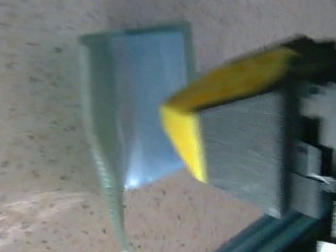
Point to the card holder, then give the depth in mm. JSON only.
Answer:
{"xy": [143, 94], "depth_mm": 260}

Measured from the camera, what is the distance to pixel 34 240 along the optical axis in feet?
0.73

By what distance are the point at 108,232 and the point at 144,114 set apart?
0.269 ft

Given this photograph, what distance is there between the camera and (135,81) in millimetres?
255

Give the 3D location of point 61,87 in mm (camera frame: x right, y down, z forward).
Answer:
(-62, -22, 226)

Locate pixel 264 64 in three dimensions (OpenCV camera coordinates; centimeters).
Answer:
(3.9, -2.5, 16.7)

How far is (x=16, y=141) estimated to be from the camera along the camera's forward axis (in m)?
0.21

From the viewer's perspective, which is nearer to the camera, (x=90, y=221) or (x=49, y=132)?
(x=49, y=132)

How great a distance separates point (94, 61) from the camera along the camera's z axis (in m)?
0.24

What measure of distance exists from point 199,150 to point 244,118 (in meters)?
0.03

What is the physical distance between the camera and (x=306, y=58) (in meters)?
0.15

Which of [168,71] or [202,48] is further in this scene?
[202,48]

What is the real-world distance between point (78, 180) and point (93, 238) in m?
0.04

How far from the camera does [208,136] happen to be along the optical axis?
0.16 m

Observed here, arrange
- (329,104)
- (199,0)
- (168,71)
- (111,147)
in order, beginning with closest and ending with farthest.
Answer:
(329,104) < (111,147) < (168,71) < (199,0)

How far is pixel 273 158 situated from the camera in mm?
151

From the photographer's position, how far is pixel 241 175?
0.16 meters

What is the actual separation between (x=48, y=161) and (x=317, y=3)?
32.3 cm
